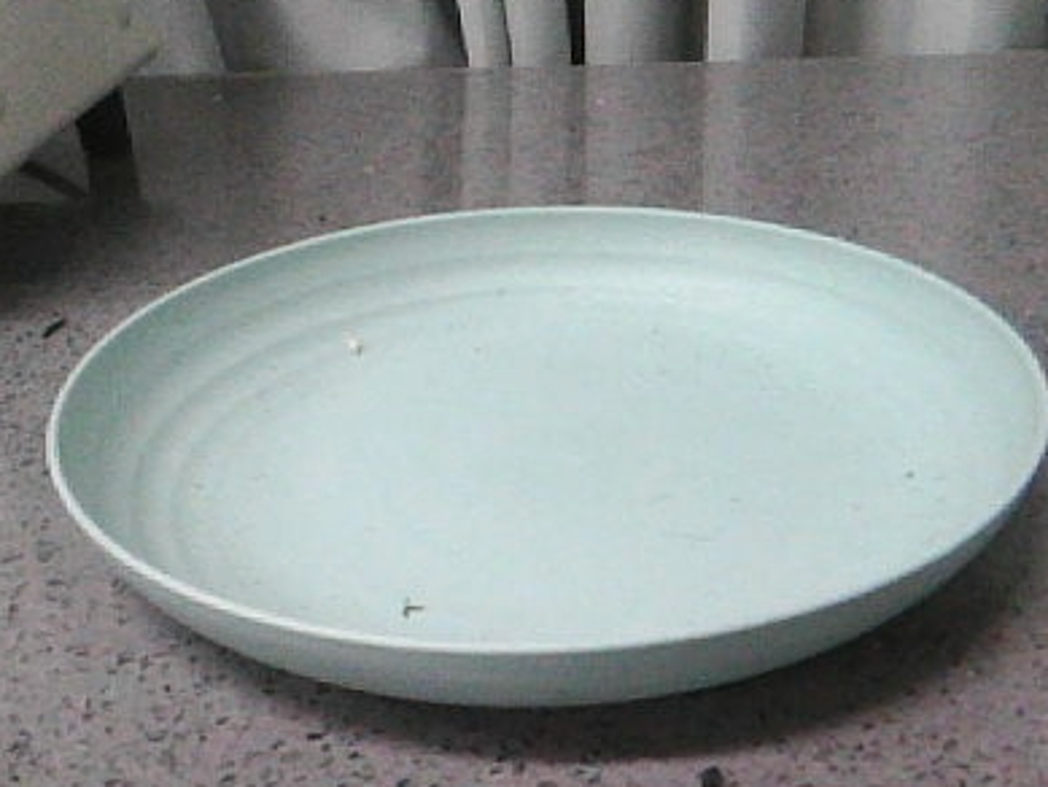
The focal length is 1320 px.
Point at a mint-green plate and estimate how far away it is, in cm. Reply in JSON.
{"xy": [540, 456], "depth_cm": 29.2}
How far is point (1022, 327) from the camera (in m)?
0.355
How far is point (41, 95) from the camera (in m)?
0.408
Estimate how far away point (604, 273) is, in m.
0.358
